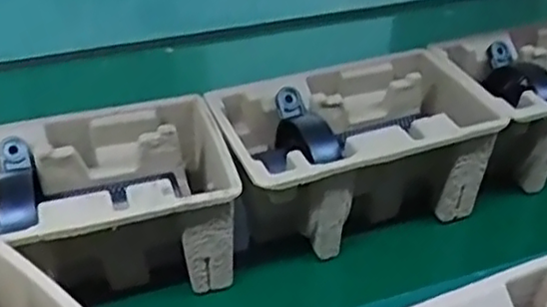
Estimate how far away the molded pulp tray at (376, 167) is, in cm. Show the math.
Edges: (240, 177), (508, 121)
Actual size: about 24.2 cm
Size in the image = sqrt((508 - 240)^2 + (177 - 121)^2) = 274 px
Focal length: about 680 px
Distance = focal length * actual size / size in the image = 680 * 24.2 / 274 = 60.1 cm
